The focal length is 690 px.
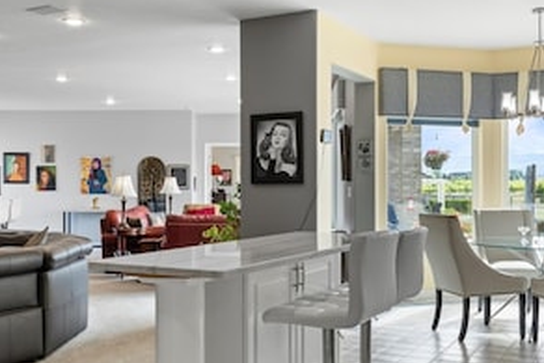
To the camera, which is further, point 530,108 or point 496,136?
point 496,136

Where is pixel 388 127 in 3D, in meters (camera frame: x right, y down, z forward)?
(1.25, -0.58, 7.50)

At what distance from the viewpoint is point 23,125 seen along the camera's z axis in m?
13.3

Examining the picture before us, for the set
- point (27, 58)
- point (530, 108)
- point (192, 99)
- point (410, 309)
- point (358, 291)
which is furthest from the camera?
point (192, 99)

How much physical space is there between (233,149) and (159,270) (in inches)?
441

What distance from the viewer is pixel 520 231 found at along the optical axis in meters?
6.08

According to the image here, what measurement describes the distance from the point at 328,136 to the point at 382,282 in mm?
3163

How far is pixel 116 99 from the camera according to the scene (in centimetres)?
1183

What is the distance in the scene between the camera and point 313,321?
8.93 ft

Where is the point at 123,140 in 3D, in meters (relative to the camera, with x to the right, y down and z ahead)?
(-2.83, -0.78, 13.24)

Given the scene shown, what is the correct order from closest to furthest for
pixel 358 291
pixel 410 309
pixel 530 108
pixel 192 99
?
pixel 358 291 < pixel 530 108 < pixel 410 309 < pixel 192 99

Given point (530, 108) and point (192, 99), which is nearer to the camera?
point (530, 108)

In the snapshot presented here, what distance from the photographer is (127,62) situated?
8.13 meters

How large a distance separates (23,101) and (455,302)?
27.2ft

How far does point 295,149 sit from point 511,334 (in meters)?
2.31

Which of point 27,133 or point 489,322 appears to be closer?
point 489,322

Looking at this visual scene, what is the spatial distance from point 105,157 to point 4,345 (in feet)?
29.4

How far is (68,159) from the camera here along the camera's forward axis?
13.3 m

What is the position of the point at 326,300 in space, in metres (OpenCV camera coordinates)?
(0.24, 0.52, 3.03)

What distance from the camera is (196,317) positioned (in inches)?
102

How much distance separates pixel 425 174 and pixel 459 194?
441mm

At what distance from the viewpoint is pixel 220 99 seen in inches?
460

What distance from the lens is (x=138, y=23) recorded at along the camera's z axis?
6054mm
